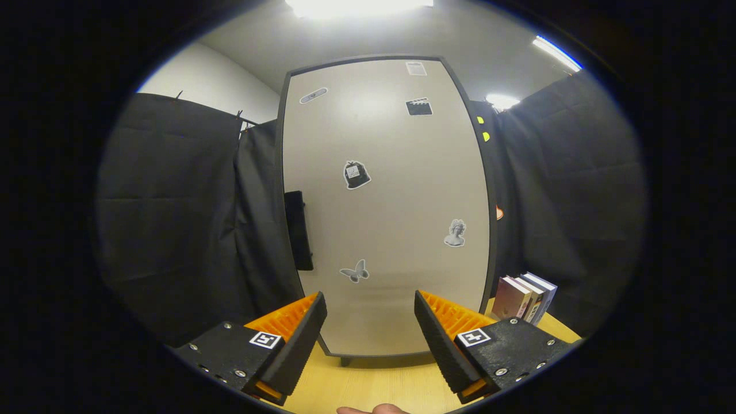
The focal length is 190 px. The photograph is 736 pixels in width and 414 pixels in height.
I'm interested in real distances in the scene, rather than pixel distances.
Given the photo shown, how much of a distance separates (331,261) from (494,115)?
1.19m

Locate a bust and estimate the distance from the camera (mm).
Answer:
[455, 233], 291 mm

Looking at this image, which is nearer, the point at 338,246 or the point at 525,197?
the point at 338,246

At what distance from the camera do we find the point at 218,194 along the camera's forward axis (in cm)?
90.3

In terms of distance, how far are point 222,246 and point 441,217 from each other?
119.2cm

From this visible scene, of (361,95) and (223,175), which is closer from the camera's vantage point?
(361,95)

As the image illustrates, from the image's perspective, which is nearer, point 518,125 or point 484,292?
point 484,292

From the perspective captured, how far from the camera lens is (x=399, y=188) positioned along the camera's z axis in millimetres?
294

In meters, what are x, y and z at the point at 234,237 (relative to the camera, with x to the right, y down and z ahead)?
(-0.887, 0.170, 0.959)

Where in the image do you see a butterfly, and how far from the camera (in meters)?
(357, 272), 0.310 meters

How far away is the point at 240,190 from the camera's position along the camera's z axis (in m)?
1.04

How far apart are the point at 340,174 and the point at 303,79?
0.29 meters

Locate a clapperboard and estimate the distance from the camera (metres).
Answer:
(419, 106), 0.279 metres

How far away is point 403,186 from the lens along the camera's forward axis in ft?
0.96

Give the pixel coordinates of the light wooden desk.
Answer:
(374, 386)

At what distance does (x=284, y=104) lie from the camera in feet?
0.98

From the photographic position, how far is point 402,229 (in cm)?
29.8

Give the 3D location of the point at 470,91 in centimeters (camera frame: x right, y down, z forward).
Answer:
(129.5, -187.1, 171.6)

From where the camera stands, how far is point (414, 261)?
0.30 meters

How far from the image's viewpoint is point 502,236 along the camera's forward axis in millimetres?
876

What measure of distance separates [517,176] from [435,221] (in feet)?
2.74
